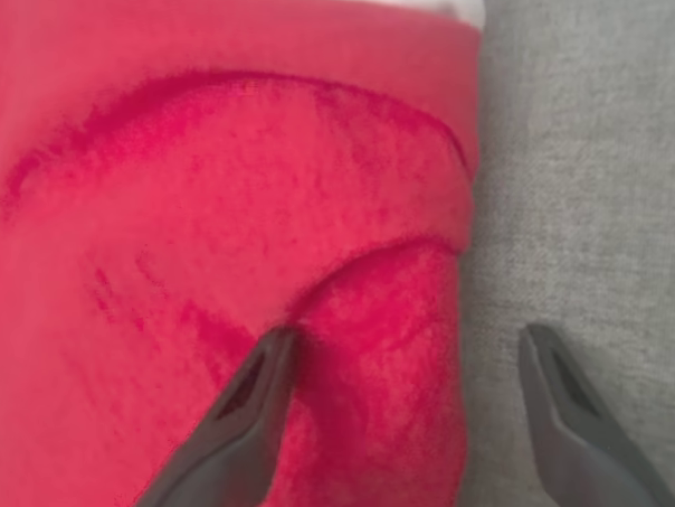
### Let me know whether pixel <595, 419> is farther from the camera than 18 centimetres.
No.

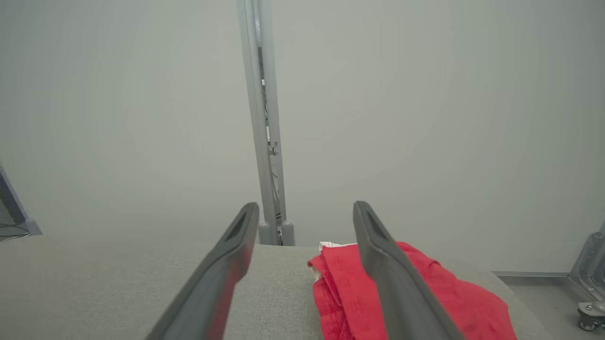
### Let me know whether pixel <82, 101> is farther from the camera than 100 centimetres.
No.

